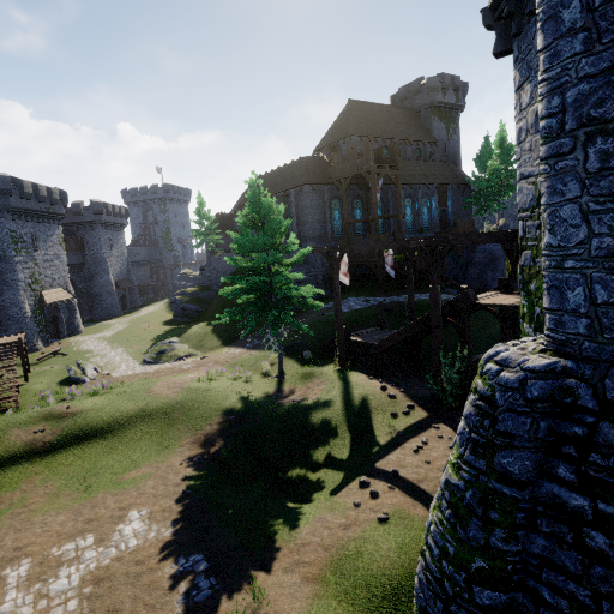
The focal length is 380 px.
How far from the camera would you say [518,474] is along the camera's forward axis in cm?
578

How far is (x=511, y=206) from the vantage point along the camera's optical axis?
74.1 metres

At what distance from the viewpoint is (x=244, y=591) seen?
8.62 meters

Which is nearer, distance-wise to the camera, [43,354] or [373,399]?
[373,399]

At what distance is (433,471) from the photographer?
39.9 feet

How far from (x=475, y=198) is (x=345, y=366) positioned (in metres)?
36.7

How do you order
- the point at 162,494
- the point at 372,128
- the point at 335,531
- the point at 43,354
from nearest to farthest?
the point at 335,531 < the point at 162,494 < the point at 43,354 < the point at 372,128

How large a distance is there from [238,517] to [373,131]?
4488 centimetres

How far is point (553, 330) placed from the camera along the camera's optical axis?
234 inches

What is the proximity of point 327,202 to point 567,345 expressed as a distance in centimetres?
3454

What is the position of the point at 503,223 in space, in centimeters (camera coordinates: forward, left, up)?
(5270, -2578, 1127)

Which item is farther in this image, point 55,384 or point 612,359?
point 55,384

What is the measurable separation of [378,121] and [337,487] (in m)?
46.0

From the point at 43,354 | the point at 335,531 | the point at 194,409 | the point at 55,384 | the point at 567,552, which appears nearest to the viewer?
the point at 567,552

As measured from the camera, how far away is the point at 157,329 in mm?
43245

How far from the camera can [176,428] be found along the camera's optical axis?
17.2 meters

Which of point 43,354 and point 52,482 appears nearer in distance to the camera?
point 52,482

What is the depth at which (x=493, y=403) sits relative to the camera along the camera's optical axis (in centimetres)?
605

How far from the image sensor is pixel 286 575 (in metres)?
9.03

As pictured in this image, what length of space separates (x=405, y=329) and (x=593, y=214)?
1384 centimetres

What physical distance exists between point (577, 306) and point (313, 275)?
31449 millimetres

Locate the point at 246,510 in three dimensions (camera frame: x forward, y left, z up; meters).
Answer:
(11.82, 1.88, -6.09)

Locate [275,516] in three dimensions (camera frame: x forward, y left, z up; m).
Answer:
(11.30, 0.96, -5.95)
